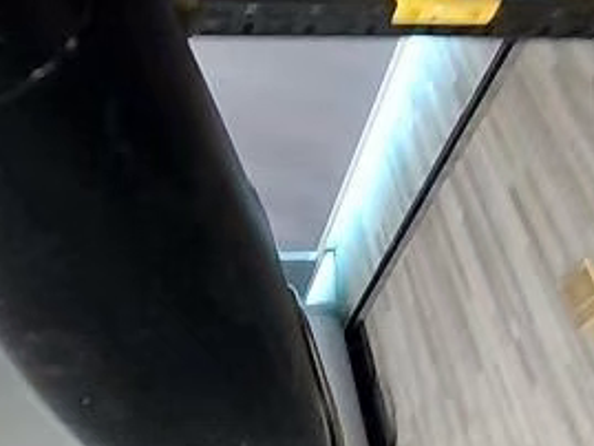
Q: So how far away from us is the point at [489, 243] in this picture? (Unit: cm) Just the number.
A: 148.4
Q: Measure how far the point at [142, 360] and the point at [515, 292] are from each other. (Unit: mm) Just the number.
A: 1405
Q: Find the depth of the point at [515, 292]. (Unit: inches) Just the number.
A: 55.2
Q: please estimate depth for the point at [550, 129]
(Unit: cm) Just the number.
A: 127.0
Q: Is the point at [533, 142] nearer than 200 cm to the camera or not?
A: Yes
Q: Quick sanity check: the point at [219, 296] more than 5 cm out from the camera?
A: Yes
